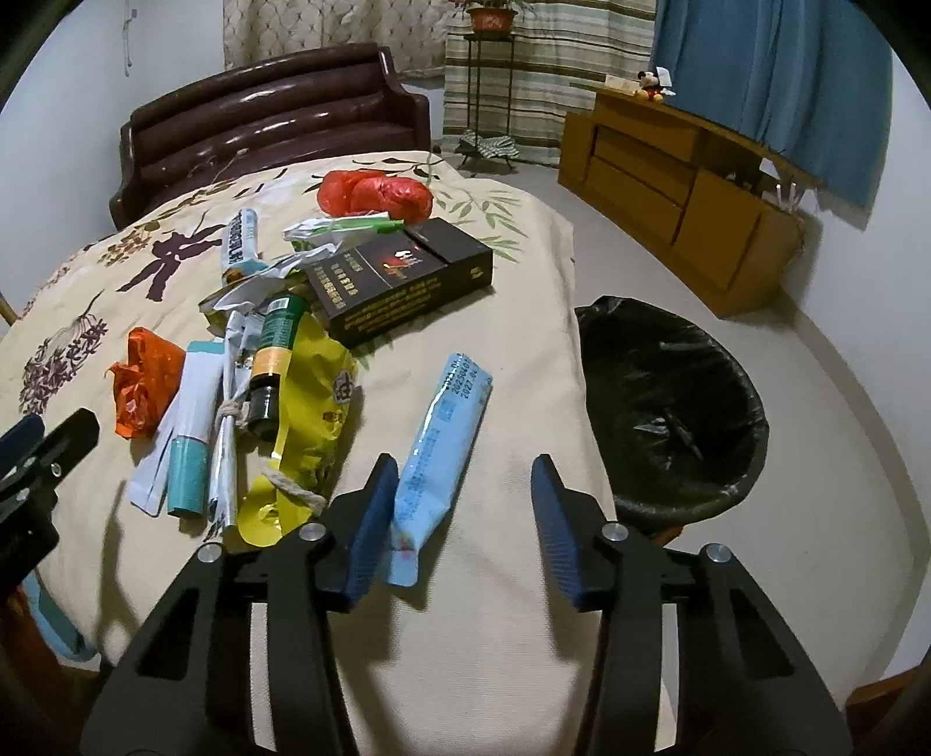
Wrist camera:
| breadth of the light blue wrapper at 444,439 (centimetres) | 1.8 |
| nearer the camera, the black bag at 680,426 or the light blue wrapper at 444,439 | light blue wrapper |
